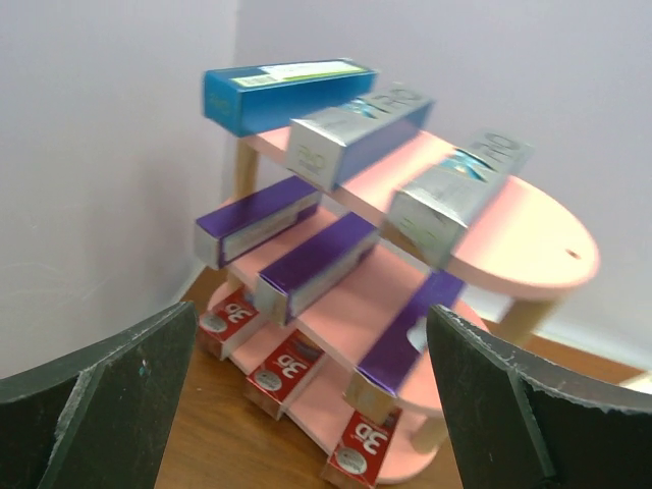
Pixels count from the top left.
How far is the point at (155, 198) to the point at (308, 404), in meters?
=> Estimated: 0.35 m.
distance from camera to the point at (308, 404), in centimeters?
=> 52 cm or so.
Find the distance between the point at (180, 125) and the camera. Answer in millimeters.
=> I'd estimate 549 mm.
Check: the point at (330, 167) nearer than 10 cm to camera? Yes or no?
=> No.
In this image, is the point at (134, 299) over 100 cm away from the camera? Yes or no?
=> No.
